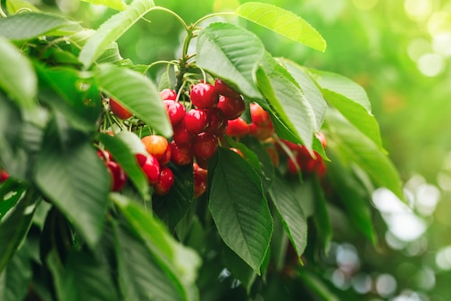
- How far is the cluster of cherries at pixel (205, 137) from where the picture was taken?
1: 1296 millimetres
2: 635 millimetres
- 2: 635 millimetres
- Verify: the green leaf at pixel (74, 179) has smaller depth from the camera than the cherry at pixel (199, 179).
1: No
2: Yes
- 2: Yes
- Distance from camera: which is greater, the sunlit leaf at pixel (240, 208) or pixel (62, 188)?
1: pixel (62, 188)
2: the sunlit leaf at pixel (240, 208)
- 2: the sunlit leaf at pixel (240, 208)
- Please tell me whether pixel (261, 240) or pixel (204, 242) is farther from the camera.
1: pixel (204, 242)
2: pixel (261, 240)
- 1: pixel (204, 242)
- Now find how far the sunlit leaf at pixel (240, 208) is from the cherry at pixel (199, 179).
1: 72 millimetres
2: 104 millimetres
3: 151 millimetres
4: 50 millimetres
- 1: 72 millimetres
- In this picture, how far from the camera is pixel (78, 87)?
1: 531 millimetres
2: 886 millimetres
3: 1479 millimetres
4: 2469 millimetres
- 1: 531 millimetres
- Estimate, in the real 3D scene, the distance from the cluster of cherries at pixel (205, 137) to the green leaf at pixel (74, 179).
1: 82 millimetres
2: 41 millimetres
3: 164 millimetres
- 3: 164 millimetres
